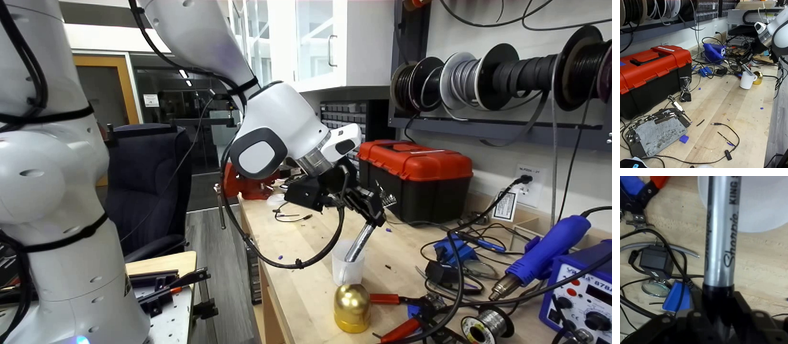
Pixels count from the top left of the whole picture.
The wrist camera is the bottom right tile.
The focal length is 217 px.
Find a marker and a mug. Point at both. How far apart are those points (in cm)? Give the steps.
Marker: pixel (721, 243), depth ~ 13.7 cm
Mug: pixel (773, 208), depth ~ 15.6 cm
Offset in the image plane ~ 5.0 cm
Depth offset = 15.6 - 13.7 = 1.9 cm
Distance = sqrt(offset in the image plane**2 + depth offset**2) = sqrt(5.0**2 + 1.9**2) = 5.3 cm
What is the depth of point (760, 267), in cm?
33.2
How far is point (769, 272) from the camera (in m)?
0.337
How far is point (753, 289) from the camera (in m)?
0.382
